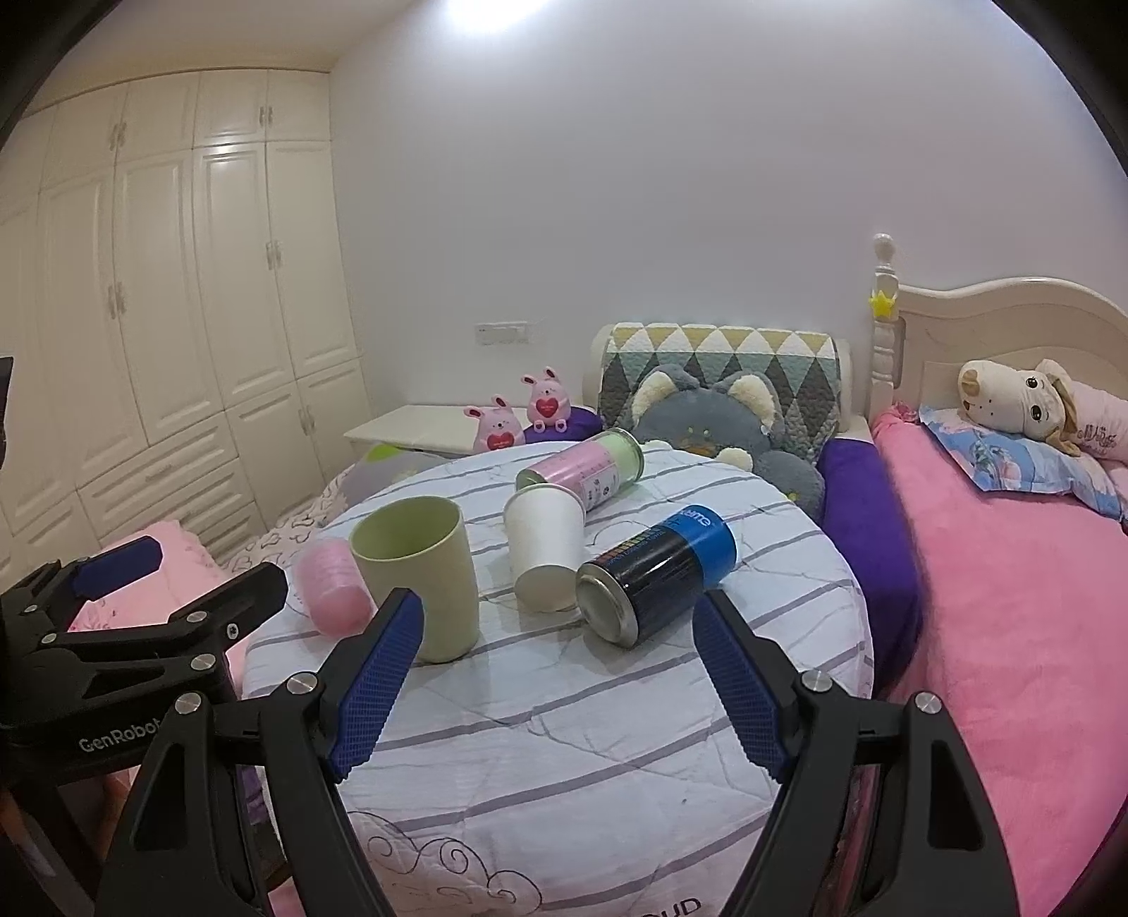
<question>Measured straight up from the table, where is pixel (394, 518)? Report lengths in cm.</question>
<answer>It's 8.8 centimeters up.</answer>
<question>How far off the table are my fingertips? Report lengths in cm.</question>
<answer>The drop is 13.5 centimeters.</answer>
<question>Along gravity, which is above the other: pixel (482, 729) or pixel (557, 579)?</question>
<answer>Pixel (557, 579) is higher.</answer>
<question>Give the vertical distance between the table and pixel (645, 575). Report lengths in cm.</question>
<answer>It's 5.3 centimeters up.</answer>
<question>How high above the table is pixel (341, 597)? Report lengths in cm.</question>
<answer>It's 3.7 centimeters up.</answer>
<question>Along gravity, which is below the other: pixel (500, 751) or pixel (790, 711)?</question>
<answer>Pixel (500, 751) is lower.</answer>
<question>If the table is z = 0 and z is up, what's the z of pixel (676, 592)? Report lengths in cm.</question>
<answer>It's 3.5 centimeters up.</answer>
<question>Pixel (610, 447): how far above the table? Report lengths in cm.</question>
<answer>Its height is 5.5 centimeters.</answer>
